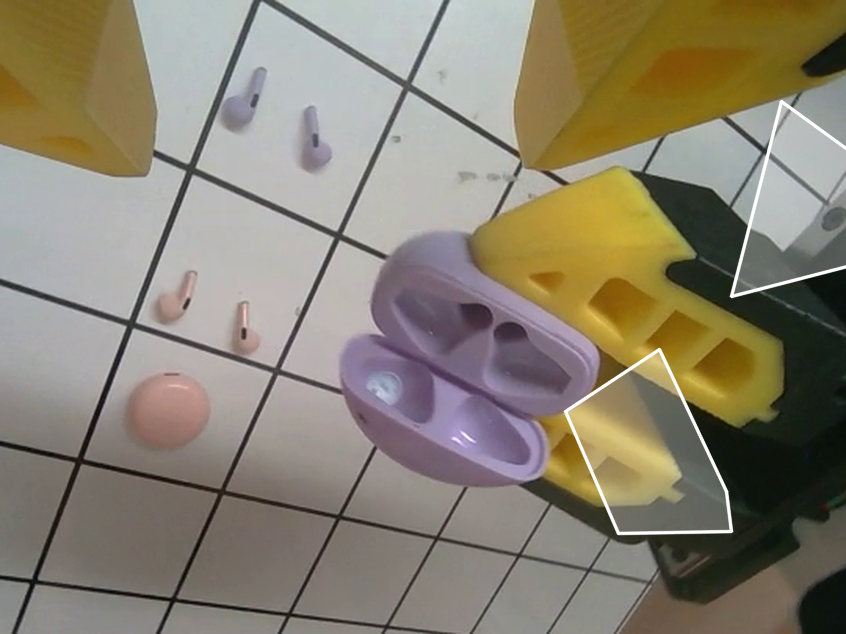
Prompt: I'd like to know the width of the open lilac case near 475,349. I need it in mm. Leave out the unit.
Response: 42

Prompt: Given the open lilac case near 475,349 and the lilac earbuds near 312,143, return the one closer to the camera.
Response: open lilac case

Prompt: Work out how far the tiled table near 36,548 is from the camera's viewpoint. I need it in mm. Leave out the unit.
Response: 417

